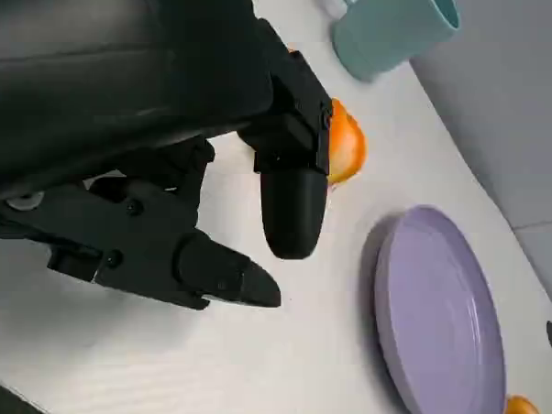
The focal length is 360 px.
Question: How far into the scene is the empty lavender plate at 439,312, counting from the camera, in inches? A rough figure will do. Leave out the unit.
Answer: 13

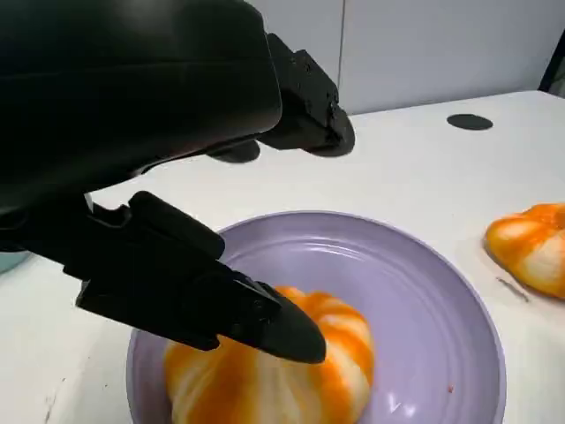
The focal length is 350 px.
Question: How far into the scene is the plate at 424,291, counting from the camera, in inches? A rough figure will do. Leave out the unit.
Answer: 9

